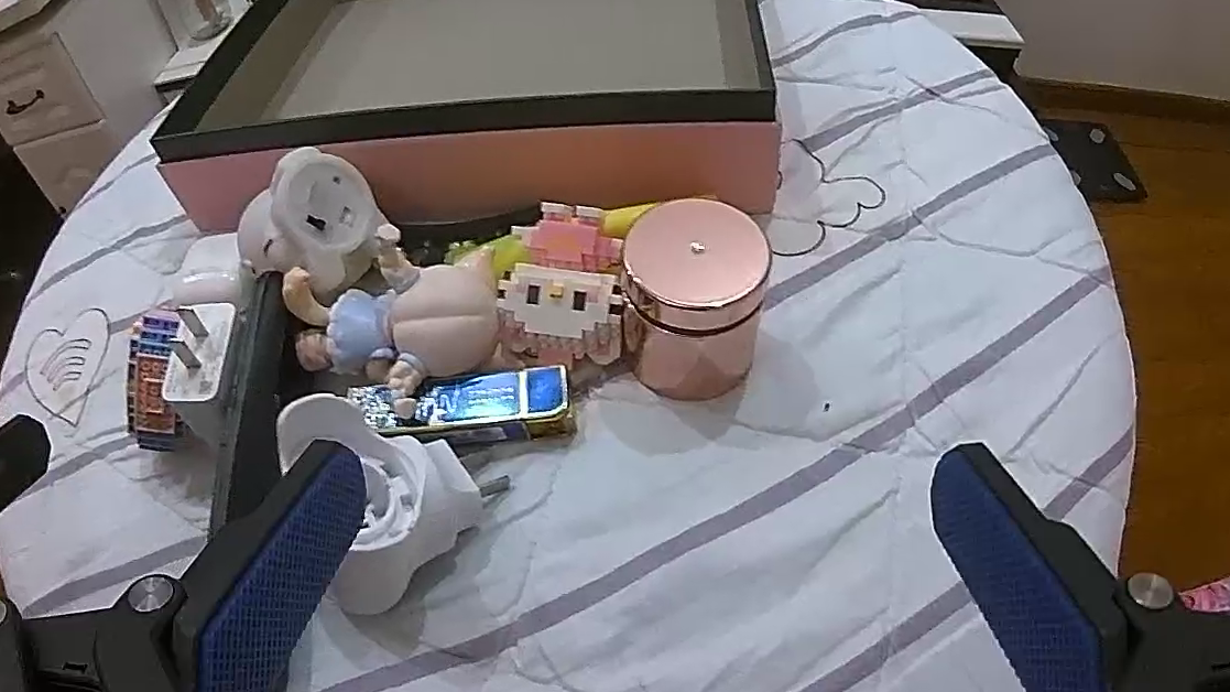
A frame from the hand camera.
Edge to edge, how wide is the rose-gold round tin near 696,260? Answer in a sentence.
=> I'd put it at 40 mm.
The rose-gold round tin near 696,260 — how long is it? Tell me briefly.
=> Around 65 mm, longest side.
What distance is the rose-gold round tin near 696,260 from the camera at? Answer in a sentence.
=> I'd say 201 mm.
